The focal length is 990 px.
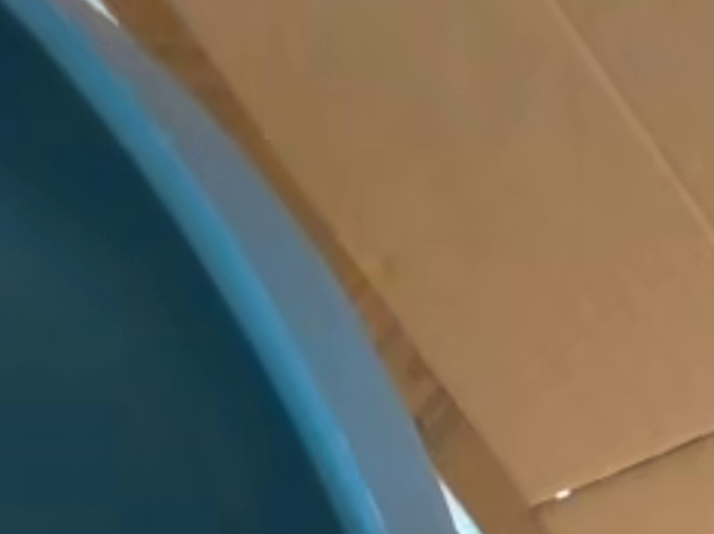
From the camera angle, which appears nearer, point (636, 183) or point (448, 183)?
point (636, 183)

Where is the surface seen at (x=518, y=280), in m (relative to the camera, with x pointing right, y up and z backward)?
(0.076, -0.007, -0.456)

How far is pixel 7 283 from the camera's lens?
0.122m

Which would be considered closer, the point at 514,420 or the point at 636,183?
the point at 636,183

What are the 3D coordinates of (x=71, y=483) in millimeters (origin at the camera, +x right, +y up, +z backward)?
(-34, -26, -124)

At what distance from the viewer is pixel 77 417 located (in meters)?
0.121

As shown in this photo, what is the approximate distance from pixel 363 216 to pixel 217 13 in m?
0.119

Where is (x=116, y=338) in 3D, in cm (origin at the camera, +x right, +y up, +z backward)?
(-2.7, -0.8, -11.6)

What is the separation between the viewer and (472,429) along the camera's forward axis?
1.660 feet

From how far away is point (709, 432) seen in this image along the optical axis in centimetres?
43.2

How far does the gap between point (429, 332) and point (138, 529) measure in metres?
0.381

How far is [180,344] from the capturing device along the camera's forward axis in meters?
0.112

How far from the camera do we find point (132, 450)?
119mm

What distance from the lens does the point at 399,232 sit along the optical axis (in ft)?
1.580

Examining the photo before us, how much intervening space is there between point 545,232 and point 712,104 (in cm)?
9.6

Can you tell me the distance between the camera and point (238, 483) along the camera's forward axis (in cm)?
11.3

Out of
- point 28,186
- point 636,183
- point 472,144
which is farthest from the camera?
point 472,144

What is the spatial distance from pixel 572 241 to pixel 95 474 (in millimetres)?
336

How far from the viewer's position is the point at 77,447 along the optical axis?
0.401 ft

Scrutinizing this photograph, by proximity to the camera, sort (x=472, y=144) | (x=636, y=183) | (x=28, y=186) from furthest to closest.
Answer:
(x=472, y=144)
(x=636, y=183)
(x=28, y=186)

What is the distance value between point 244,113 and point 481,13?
144mm

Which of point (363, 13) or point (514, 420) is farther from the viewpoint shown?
point (514, 420)

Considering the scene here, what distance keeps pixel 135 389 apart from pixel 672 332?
348 millimetres
